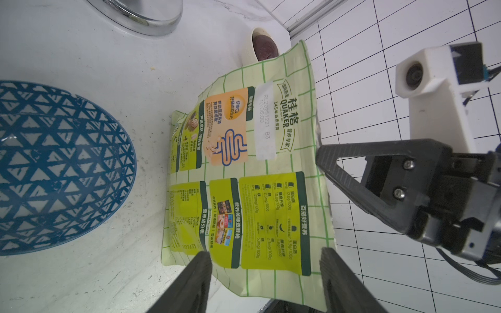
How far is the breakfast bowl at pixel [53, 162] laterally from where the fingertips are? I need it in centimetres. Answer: For the breakfast bowl at pixel [53, 162]: 19.4 centimetres to the left.
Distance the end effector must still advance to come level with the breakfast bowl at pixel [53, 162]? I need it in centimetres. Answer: It's 8.5 centimetres.
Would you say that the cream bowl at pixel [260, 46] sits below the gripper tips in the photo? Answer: No.
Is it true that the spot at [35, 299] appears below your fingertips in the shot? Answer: Yes.
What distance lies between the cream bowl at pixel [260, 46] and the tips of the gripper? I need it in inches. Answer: The cream bowl at pixel [260, 46] is 15.0 inches away.
